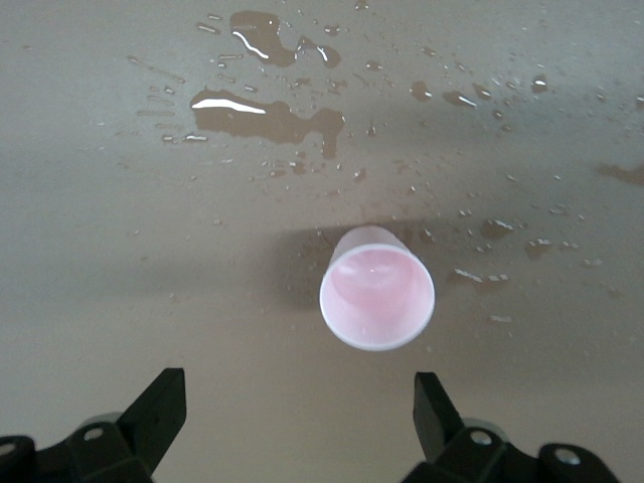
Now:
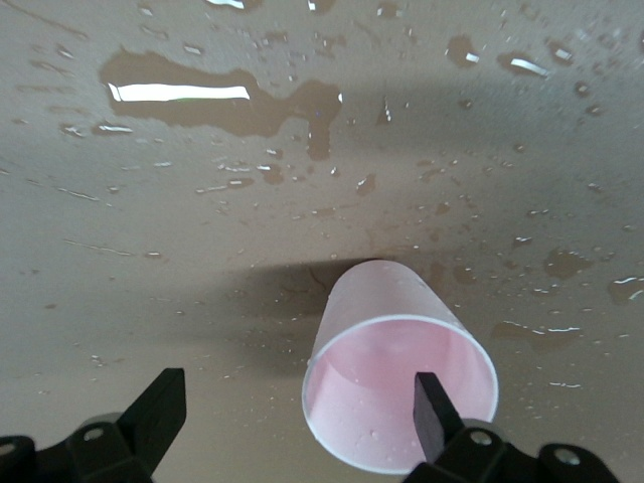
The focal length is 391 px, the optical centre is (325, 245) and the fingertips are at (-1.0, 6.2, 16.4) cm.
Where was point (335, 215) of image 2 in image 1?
[339, 196]
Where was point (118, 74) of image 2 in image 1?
[201, 104]
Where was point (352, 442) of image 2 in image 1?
[349, 333]
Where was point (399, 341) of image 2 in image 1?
[382, 281]
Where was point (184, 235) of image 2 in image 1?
[238, 209]
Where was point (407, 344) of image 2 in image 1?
[386, 283]
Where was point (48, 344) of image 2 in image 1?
[140, 286]
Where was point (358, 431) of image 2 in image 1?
[353, 328]
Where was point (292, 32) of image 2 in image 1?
[313, 78]
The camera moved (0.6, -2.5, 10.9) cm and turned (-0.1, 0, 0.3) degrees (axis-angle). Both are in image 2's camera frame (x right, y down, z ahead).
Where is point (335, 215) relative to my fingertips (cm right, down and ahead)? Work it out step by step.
Match in image 1: (339, 196)
Lens distortion: small
Corrected for the turn = (339, 196) rotated by (0.1, 0, -0.3) degrees = (339, 195)
Disparity in y = 195 - 215 = -20 px
Pixels from centre = 195 - 245 = -50 px
Depth = (focal length * move down - pixels from centre * move ahead) / disparity = (391 * (-2.5) - (-50) * 10.9) / (-20) = (-977.5 - (-545)) / (-20) = -432.5 / (-20) = 21.6 cm
Right of the camera = (x - centre x) * depth / focal length = (335 - 325) * 21.6 / 391 = 0.6 cm
Down from the camera = (y - centre y) * depth / focal length = (215 - 245) * 21.6 / 391 = -1.7 cm
Offset = (right, down, depth) - fingertips = (0.6, -1.7, 21.6) - (-1.0, 6.2, 16.4) = (1.6, -7.9, 5.2) cm
Between the fingers? no
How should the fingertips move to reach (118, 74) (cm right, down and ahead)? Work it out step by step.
Match in image 1: (201, 104)
Lens distortion: small
Corrected for the turn = (201, 104) rotated by (0.1, 0, -0.3) degrees = (200, 104)
Disparity in x = 200 - 118 = 82 px
Pixels from centre = 200 - 325 = -125 px
Depth = (focal length * move right - pixels from centre * move ahead) / disparity = (391 * 0.6 - (-125) * 10.9) / 82 = (234.6 - (-1362.5)) / 82 = 1597.1 / 82 = 19.5 cm
Right of the camera = (x - centre x) * depth / focal length = (118 - 325) * 19.5 / 391 = -10.3 cm
Down from the camera = (y - centre y) * depth / focal length = (74 - 245) * 19.5 / 391 = -8.5 cm
Offset = (right, down, depth) - fingertips = (-10.3, -8.5, 19.5) - (-1.0, 6.2, 16.4) = (-9.3, -14.7, 3.1) cm
Between the fingers? no
